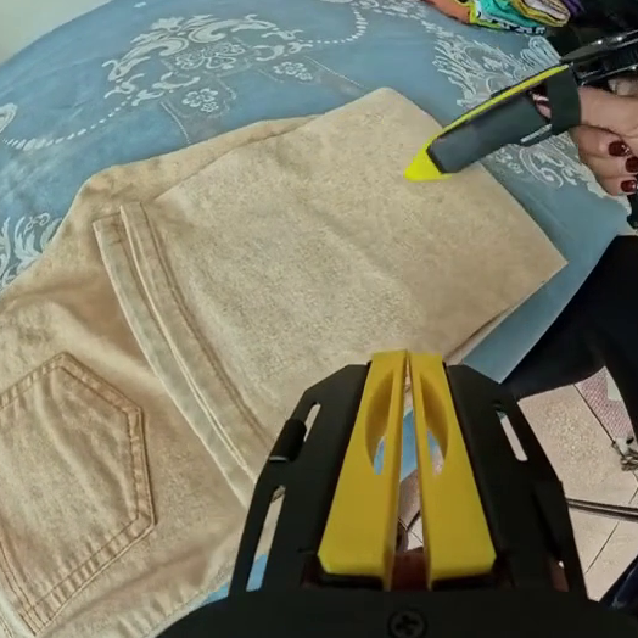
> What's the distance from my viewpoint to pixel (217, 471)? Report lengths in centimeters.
19.2 centimeters
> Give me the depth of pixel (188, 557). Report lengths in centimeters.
16.6 centimeters
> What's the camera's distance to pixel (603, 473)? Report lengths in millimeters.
729 millimeters
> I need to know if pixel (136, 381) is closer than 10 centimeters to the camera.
no
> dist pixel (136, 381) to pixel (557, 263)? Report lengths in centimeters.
35.1 centimeters
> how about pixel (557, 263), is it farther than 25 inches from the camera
no
